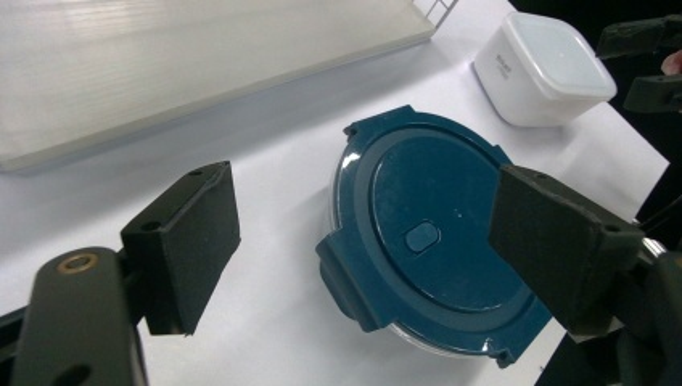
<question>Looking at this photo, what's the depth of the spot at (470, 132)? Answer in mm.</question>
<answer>Somewhere near 239 mm.</answer>
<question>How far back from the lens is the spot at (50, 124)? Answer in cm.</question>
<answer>About 19.4 cm from the camera.</answer>
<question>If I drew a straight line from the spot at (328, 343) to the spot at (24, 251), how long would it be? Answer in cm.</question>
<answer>Straight line: 16.9 cm.</answer>
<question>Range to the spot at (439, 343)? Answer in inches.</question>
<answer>The depth is 6.4 in.</answer>
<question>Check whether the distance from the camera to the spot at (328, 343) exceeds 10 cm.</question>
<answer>yes</answer>
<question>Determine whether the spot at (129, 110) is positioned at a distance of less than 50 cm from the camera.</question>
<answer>yes</answer>
